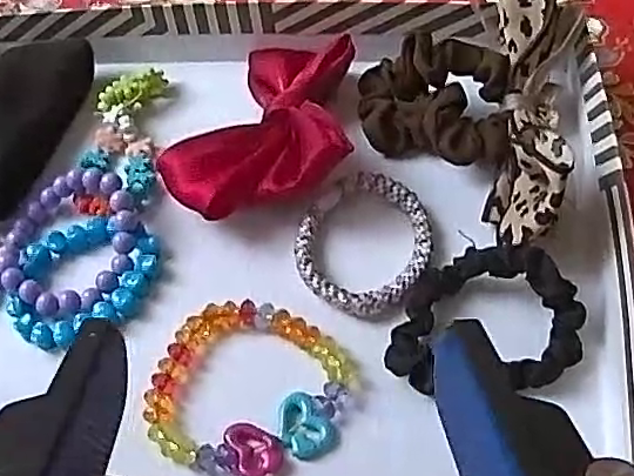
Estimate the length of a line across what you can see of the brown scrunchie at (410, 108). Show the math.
True size ≈ 4.5 cm
Edge pixels: (429, 151), (436, 41)
Size in pixels = sqrt((436 - 429)^2 + (151 - 41)^2) = 110 px
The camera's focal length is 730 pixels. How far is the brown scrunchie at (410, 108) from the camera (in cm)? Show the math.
Distance = focal length * true size / size in pixels = 730 * 4.5 / 110 = 29.9 cm
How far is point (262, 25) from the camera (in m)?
0.347
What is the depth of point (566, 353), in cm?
22.6
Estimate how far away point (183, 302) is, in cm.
27.6
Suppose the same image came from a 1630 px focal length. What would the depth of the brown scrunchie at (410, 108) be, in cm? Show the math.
Distance = focal length * true size / size in pixels = 1630 * 4.5 / 110 = 66.7 cm
